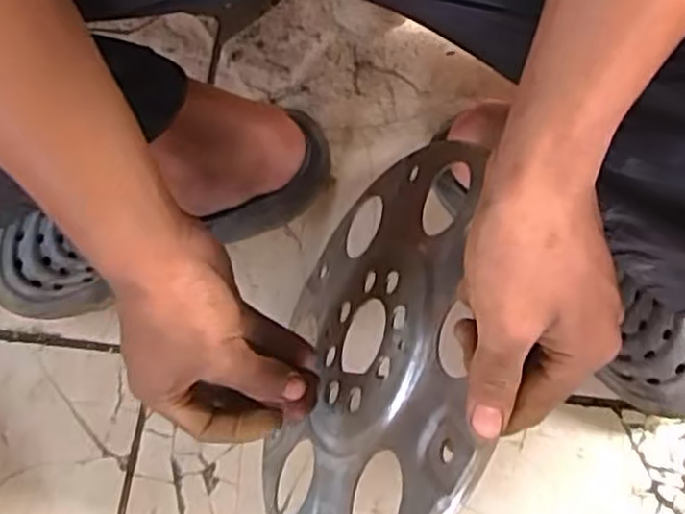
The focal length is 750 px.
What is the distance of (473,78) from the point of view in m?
0.644

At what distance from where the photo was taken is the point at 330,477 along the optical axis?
1.479ft

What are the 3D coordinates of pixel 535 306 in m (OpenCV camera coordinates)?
(0.078, 0.019, 0.300)

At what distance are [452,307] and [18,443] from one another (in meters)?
0.375

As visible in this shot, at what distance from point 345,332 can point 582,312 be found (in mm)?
212

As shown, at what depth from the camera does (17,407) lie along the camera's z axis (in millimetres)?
604

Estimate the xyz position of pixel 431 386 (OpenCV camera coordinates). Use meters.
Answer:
(0.047, 0.066, 0.394)

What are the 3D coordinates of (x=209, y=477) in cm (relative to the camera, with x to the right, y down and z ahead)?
(-9.4, 15.8, 57.8)

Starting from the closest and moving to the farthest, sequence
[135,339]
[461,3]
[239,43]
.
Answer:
[461,3] → [135,339] → [239,43]

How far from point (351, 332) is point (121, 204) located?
17.8 centimetres

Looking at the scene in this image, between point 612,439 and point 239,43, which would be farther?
point 239,43

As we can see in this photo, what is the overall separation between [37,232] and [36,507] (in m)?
0.198

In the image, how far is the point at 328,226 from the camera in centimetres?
61.7

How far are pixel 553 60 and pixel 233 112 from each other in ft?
0.888

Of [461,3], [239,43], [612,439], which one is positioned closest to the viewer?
[461,3]

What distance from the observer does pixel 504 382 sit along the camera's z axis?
32.6 cm

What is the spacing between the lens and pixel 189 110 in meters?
0.490

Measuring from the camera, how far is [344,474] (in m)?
0.438

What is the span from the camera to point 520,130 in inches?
11.98

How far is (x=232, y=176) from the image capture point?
53.1 cm

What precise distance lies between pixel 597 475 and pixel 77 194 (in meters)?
0.406

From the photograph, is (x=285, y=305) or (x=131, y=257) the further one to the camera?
(x=285, y=305)

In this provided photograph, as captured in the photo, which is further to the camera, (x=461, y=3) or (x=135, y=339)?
(x=135, y=339)
